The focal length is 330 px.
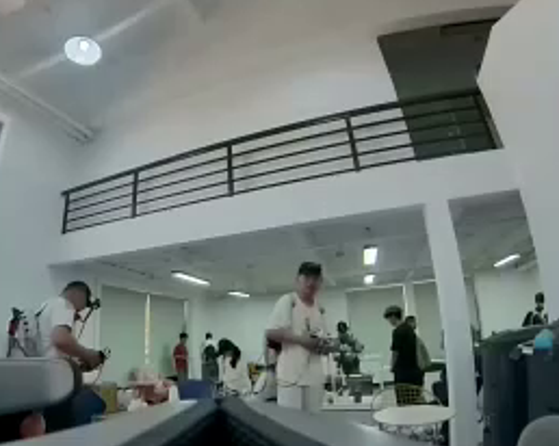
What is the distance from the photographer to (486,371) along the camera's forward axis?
2261 millimetres

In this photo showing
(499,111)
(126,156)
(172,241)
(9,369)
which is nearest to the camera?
(9,369)

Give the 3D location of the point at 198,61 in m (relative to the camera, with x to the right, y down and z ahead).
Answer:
(-1.220, -2.574, 4.789)

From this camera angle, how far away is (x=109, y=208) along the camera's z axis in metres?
4.513

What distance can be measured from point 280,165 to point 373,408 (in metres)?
2.822

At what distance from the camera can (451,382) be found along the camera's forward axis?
8.899 ft

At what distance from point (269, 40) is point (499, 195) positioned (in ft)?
12.026

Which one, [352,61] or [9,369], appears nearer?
[9,369]

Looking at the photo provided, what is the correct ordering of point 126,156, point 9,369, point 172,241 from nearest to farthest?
1. point 9,369
2. point 172,241
3. point 126,156

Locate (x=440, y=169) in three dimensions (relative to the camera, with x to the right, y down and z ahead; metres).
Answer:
(1.667, -0.551, 3.270)

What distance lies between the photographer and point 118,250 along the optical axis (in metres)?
4.072

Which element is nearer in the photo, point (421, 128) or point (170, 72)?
point (421, 128)

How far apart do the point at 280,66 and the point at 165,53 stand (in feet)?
6.478

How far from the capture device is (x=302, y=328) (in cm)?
230.4

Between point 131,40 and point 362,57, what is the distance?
3437 millimetres

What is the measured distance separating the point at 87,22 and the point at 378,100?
4205 mm

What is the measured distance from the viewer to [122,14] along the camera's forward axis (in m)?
3.975

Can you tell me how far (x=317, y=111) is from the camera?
13.299 ft

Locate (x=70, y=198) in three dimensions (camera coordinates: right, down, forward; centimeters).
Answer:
(-351.9, -46.7, 483.9)

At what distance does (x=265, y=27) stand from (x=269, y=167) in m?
2.379

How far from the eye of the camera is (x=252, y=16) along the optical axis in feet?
15.244

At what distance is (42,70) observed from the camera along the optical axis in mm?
4241

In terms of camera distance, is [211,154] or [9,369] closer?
[9,369]
